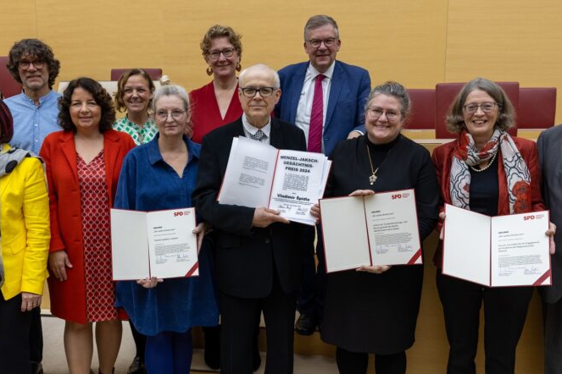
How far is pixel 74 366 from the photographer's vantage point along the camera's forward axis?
248 centimetres

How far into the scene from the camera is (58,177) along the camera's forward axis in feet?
7.67

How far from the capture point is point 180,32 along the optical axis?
235 inches

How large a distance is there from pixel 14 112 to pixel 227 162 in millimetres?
1347

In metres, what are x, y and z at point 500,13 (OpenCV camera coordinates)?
(2.16, -1.72, 5.55)

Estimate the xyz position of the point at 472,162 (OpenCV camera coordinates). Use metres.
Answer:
(0.75, -0.10, 2.18)

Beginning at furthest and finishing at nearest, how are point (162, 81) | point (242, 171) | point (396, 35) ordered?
point (396, 35) → point (162, 81) → point (242, 171)

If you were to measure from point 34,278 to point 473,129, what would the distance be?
1.90 m

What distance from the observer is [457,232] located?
213 centimetres

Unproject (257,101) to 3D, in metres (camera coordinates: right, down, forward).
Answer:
(-0.10, -0.34, 2.19)

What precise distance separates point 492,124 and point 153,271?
1481 millimetres

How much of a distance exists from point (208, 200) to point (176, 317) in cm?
56

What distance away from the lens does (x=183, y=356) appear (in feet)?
8.11

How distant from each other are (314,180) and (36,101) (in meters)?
1.67

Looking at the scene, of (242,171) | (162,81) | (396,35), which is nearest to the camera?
(242,171)

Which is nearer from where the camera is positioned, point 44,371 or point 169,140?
point 169,140

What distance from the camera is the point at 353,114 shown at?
278 centimetres

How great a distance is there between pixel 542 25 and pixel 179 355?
15.9ft

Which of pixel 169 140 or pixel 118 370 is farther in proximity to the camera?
pixel 118 370

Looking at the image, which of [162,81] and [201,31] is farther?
[201,31]

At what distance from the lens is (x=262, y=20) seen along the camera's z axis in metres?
5.86

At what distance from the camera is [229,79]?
278 cm

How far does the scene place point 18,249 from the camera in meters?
2.22
